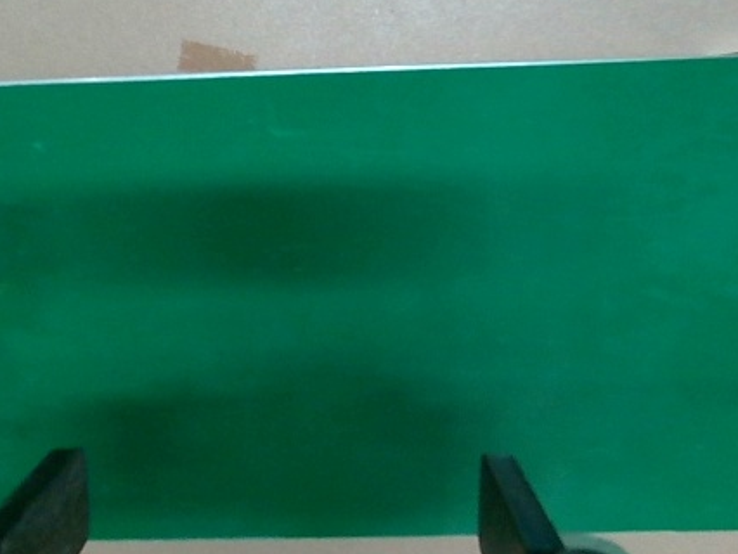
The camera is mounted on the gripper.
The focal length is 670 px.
<question>Does the spot at pixel (87, 315) fall at a range of less than 26 cm from the camera? (yes/no)</question>
<answer>yes</answer>
<question>Does the spot at pixel (387, 532) fall at a range of less than 17 cm from the camera? (yes/no)</question>
<answer>no</answer>
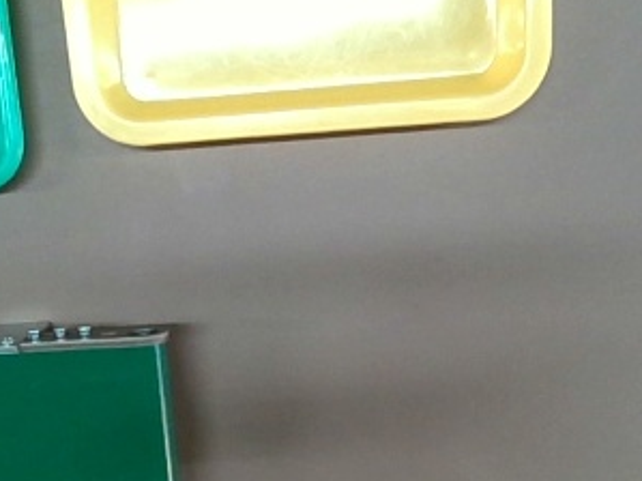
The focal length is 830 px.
<question>Does the spot at pixel (559, 86) fall at a range of less than 20 cm from the camera? (yes/no)</question>
<answer>no</answer>
<question>Does the spot at pixel (376, 303) fall at a range of less than 80 cm from the camera? (yes/no)</question>
<answer>yes</answer>
